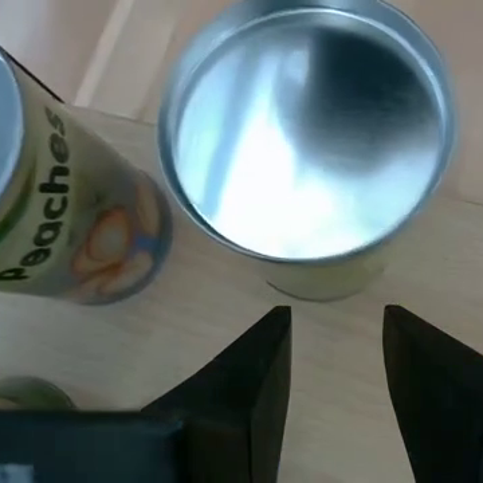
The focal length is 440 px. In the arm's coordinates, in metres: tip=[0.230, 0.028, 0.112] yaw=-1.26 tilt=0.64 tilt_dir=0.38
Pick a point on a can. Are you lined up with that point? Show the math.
Can: at (10, 207)
Spot straight below the gripper: (329, 342)
Error right in the picture ≈ -0.079 m
Error up in the picture ≈ 0.026 m
Picture right, in the arm's axes = (cos(yaw), sin(yaw)) = (cos(-1.26), sin(-1.26)) = (0.306, -0.952)
Picture up, in the arm's axes = (-sin(yaw), cos(yaw)) = (0.952, 0.306)
Move = error right * picture right + error up * picture up = -0.079 * (0.306, -0.952) + 0.026 * (0.952, 0.306) = (0.001, 0.083) m
Goal = tip + move = (0.230, 0.028) + (0.001, 0.083) = (0.231, 0.111) m
Distance to move = sqrt(0.001^2 + 0.083^2) = 0.083 m
Lined up (within 0.02 m)? 0.083 >= 0.02, so no
